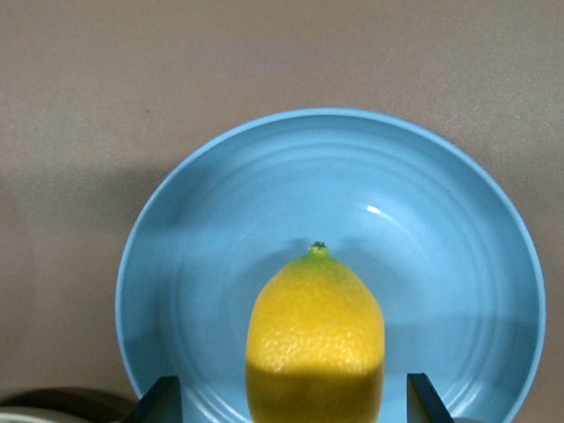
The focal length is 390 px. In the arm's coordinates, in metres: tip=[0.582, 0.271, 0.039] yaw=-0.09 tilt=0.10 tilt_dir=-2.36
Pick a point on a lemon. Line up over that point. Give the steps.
Lemon: at (315, 352)
Where the gripper would land: (294, 379)
Offset right in the picture ≈ 0.010 m
Offset up in the picture ≈ 0.021 m
Picture right, in the arm's axes = (cos(yaw), sin(yaw)) = (cos(-0.09), sin(-0.09)) = (0.996, -0.090)
Picture up, in the arm's axes = (-sin(yaw), cos(yaw)) = (0.090, 0.996)
Move = offset right × picture right + offset up × picture up = 0.010 × (0.996, -0.090) + 0.021 × (0.090, 0.996) = (0.012, 0.020) m
New position = tip + move = (0.582, 0.271) + (0.012, 0.020) = (0.594, 0.291) m
Length of the move = √(0.012² + 0.020²) = 0.023 m
Lined up before moving (within 0.02 m)? 0.023 ≥ 0.02, so no
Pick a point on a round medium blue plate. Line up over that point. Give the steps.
Round medium blue plate: at (447, 249)
Where the gripper would land: (294, 379)
Offset right in the picture ≈ 0.072 m
Offset up in the picture ≈ 0.049 m
Picture right, in the arm's axes = (cos(yaw), sin(yaw)) = (cos(-0.09), sin(-0.09)) = (0.996, -0.090)
Picture up, in the arm's axes = (-sin(yaw), cos(yaw)) = (0.090, 0.996)
Move = offset right × picture right + offset up × picture up = 0.072 × (0.996, -0.090) + 0.049 × (0.090, 0.996) = (0.076, 0.042) m
New position = tip + move = (0.582, 0.271) + (0.076, 0.042) = (0.658, 0.313) m
Length of the move = √(0.076² + 0.042²) = 0.087 m
Lined up before moving (within 0.02 m)? 0.087 ≥ 0.02, so no
